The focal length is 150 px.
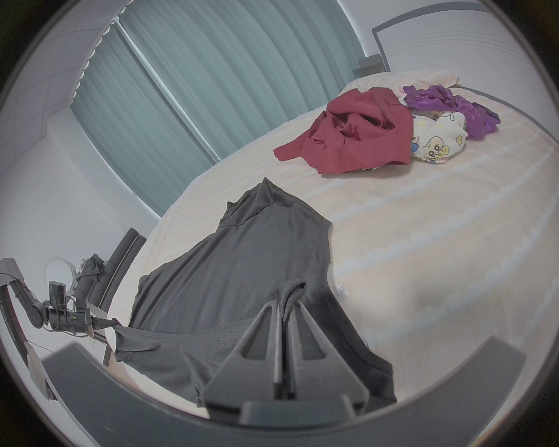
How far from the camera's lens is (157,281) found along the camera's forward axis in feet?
1.096

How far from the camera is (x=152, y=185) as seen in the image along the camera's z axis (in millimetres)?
1706

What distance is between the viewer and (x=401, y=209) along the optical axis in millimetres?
162

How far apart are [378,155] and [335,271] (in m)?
0.170

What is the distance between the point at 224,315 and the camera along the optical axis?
182 mm

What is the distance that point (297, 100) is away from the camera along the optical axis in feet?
3.787

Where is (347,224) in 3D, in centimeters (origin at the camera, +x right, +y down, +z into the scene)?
(9.2, 0.1, 19.3)

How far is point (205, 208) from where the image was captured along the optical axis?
528mm

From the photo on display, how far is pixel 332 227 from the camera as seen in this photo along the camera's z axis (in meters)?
0.204

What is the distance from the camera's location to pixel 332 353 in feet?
0.150

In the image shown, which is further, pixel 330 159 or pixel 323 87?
pixel 323 87

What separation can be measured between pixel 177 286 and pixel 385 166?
0.476m

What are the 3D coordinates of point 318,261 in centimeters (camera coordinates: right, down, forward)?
(4.7, 4.6, 17.4)

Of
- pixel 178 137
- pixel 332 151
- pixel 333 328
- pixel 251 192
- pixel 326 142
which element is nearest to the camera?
pixel 333 328

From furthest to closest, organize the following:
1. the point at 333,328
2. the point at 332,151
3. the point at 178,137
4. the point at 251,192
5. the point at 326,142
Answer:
the point at 178,137
the point at 251,192
the point at 326,142
the point at 332,151
the point at 333,328

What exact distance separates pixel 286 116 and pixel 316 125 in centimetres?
119.6

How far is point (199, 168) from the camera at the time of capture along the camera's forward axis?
1624 mm

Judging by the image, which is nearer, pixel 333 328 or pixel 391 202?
pixel 333 328

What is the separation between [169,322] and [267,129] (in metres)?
1.601

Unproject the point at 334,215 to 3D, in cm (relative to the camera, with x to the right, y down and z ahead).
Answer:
(8.1, -1.2, 21.5)

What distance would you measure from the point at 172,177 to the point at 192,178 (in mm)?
299

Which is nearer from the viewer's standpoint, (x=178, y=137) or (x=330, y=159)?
(x=330, y=159)

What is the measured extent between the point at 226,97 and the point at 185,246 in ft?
4.805
